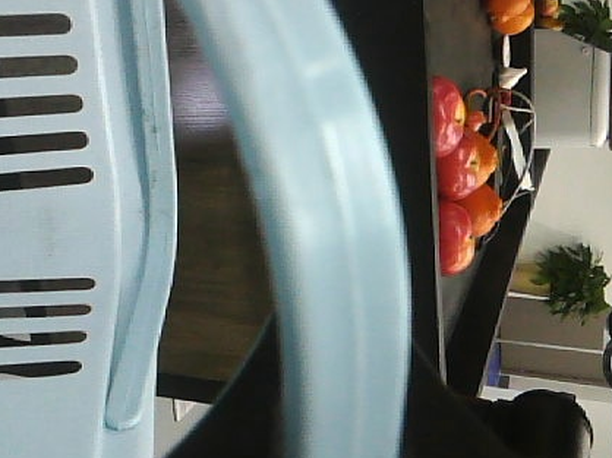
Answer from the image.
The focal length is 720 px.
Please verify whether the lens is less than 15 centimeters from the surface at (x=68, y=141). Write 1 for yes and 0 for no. 0
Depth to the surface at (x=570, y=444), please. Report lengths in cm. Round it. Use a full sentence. From the lens, the surface at (x=570, y=444) is about 42 centimeters away.
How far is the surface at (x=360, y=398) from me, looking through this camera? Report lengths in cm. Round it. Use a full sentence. The distance from the camera to the surface at (x=360, y=398) is 7 centimeters.
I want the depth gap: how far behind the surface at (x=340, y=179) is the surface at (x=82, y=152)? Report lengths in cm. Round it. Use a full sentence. Compared with the surface at (x=340, y=179), the surface at (x=82, y=152) is farther from the lens by 20 centimeters.
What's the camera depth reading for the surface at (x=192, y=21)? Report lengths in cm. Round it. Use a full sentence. Along the camera's viewing axis, the surface at (x=192, y=21) is 7 centimeters out.
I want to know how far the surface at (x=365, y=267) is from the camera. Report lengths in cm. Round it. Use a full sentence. The picture puts the surface at (x=365, y=267) at a depth of 7 centimeters.
